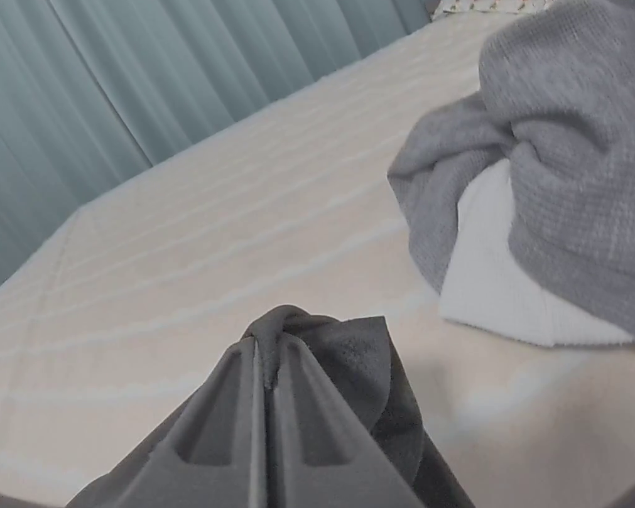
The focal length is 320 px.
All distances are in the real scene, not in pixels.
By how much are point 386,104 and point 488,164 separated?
0.335m

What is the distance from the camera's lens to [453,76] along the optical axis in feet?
1.447

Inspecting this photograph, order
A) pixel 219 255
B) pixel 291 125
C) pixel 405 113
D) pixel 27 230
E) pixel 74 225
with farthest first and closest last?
pixel 27 230, pixel 74 225, pixel 291 125, pixel 405 113, pixel 219 255

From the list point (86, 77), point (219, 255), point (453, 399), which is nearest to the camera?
point (453, 399)

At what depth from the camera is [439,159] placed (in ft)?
0.732

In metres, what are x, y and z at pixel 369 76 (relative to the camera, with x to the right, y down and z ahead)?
(0.132, -0.395, 0.671)

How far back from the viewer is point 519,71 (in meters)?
0.147

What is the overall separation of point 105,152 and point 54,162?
32.7cm

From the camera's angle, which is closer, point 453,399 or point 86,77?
point 453,399

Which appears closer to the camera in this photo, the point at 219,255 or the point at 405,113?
the point at 219,255

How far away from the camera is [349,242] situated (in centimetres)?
27.1

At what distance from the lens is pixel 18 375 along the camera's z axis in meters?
0.301

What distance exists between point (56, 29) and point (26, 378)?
1.413m

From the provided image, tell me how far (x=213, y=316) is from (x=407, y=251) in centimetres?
16.4

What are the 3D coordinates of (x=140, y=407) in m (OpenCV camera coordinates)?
(-0.125, 0.122, 0.217)

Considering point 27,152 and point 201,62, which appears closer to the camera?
point 201,62

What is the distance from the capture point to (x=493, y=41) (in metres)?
0.163

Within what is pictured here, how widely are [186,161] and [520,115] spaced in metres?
0.845

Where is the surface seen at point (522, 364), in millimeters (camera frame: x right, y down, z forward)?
(97, 56, 147)

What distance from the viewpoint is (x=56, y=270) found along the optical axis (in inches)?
22.48

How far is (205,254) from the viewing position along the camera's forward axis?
36.2cm

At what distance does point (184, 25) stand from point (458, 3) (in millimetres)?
959

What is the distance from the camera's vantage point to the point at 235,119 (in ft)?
3.835
